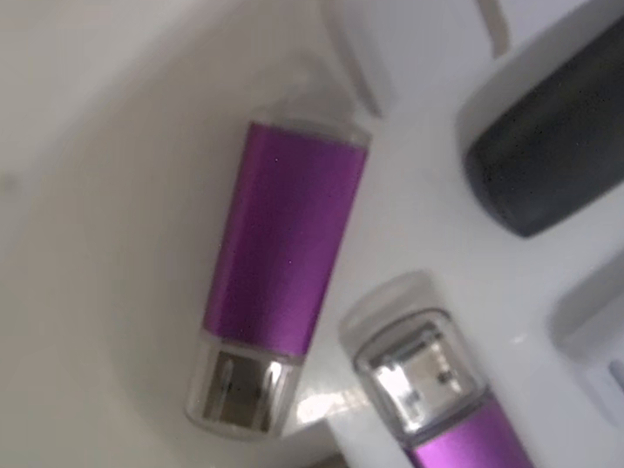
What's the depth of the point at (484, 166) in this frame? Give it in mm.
Around 102 mm.

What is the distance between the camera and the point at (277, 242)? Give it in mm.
96 mm.

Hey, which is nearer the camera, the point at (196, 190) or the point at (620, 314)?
The point at (196, 190), by the look of it.

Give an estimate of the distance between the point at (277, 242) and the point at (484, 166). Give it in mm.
roughly 34 mm

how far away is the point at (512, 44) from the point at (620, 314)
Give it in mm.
Just about 49 mm.

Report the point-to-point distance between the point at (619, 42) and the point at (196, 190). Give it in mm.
About 65 mm, straight-line.

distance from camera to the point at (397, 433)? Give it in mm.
I'd say 114 mm.

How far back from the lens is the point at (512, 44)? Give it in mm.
Depth: 99 mm.

